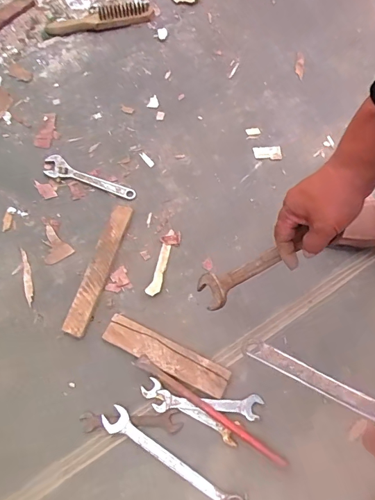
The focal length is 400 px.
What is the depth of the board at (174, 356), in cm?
66.4
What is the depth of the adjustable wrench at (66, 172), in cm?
78.4
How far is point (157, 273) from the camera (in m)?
0.713
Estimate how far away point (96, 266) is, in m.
0.715
